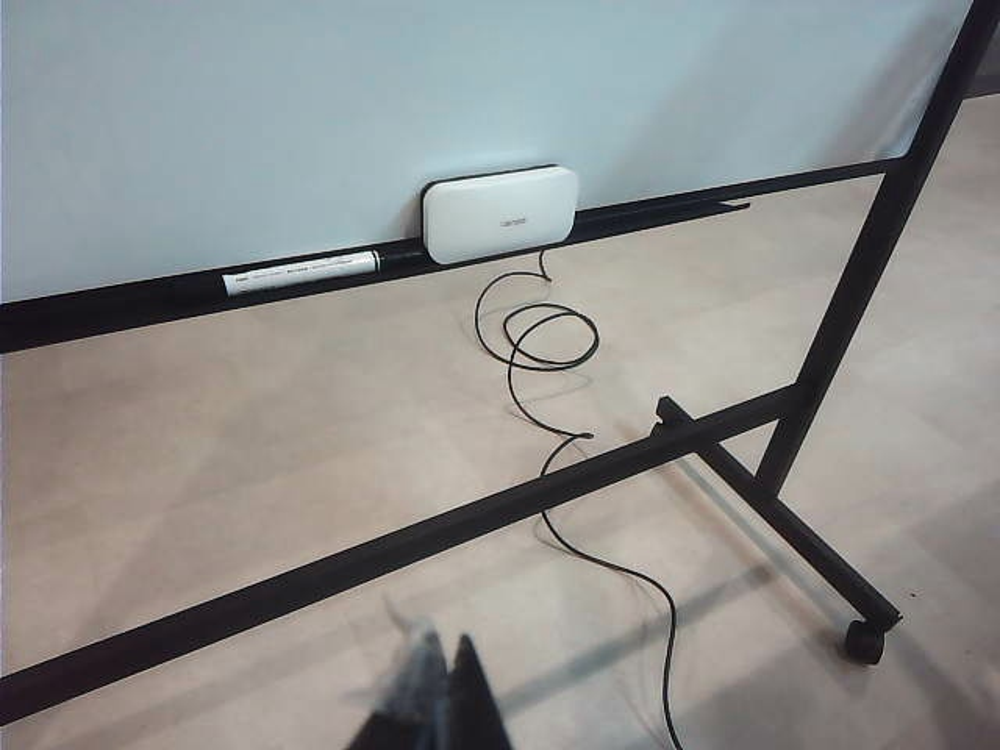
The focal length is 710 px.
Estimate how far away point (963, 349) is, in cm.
177.3
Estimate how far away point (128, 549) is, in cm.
111.4
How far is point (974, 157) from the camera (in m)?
2.955
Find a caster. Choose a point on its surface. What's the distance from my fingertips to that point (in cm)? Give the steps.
Where the fingertips would meet: pixel (444, 661), depth ≈ 9.5 cm
Caster: pixel (863, 638), depth ≈ 104.6 cm
Ahead = object depth − fingertip depth = 104.6 − 9.5 = 95.1 cm
Right of the fingertips ≈ 52.2 cm
Down from the fingertips ≈ 34.6 cm
Straight-line distance = √(ahead² + right² + down²) = √(95.1² + 52.2² + 34.6²) = 113.9 cm
